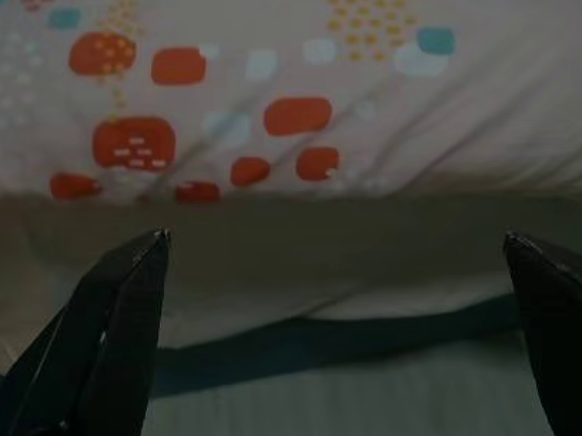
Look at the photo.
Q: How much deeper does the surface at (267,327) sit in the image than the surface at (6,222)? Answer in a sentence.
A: From the viewpoint, the surface at (267,327) is farther than the surface at (6,222) by approximately 23.3 centimetres.
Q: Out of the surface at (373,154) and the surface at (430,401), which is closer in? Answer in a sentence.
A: Of the surface at (373,154) and the surface at (430,401), the lower depth value goes to the surface at (373,154).
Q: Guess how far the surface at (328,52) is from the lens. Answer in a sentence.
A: The surface at (328,52) lies at roughly 35.4 centimetres from the camera.
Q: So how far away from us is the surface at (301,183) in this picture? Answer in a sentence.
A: The estimated depth of the surface at (301,183) from the camera is 35.7 centimetres.
